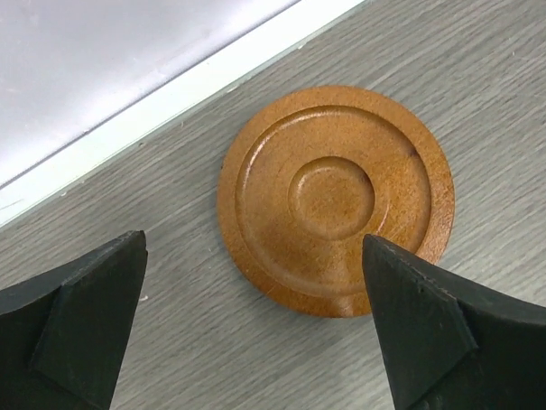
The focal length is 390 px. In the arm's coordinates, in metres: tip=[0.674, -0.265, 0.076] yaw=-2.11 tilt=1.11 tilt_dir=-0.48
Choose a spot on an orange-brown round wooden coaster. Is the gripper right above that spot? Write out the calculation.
Orange-brown round wooden coaster: at (335, 174)
Going straight down, the gripper lands at: (264, 252)
Error right in the picture: about 0.035 m
Error up in the picture: about 0.037 m
Picture right, in the arm's axes = (cos(yaw), sin(yaw)) = (cos(-2.11), sin(-2.11)) = (-0.513, -0.858)
Picture up, in the arm's axes = (-sin(yaw), cos(yaw)) = (0.858, -0.513)
Move = error right * picture right + error up * picture up = 0.035 * (-0.513, -0.858) + 0.037 * (0.858, -0.513) = (0.014, -0.049) m
Goal = tip + move = (0.674, -0.265) + (0.014, -0.049) = (0.688, -0.314) m
Distance to move = sqrt(0.014^2 + (-0.049)^2) = 0.051 m
Lined up (within 0.02 m)? 0.051 >= 0.02, so no
